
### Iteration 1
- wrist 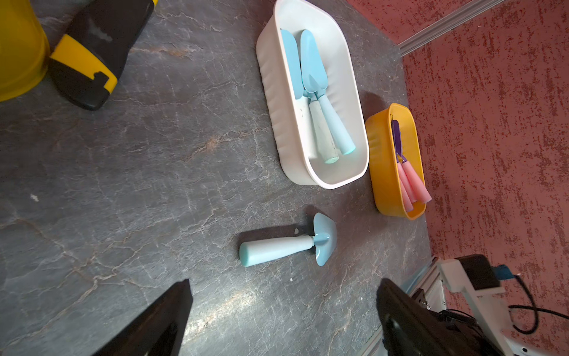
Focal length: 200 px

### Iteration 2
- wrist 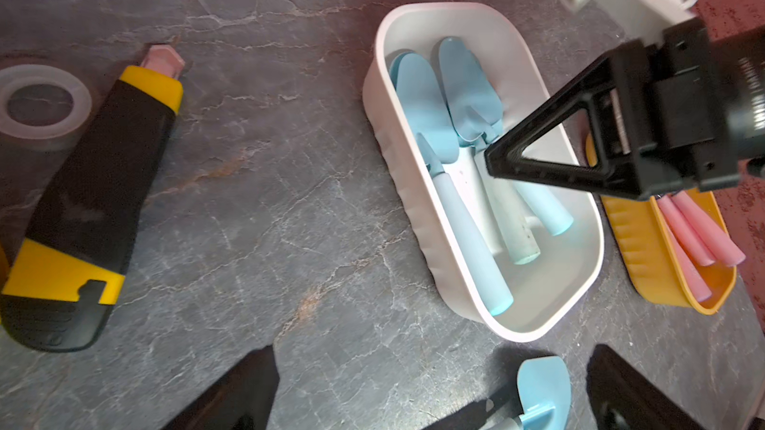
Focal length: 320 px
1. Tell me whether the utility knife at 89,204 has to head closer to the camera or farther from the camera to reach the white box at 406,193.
farther
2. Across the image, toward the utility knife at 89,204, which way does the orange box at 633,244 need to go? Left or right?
left
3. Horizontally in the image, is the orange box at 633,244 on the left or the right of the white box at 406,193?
right
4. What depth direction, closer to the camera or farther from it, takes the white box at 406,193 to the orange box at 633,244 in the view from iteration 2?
farther
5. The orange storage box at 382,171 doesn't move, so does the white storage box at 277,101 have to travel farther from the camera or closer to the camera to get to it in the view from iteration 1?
farther
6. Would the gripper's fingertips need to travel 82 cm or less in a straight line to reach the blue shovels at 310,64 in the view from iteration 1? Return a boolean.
true
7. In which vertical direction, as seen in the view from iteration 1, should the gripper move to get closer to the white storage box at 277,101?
up
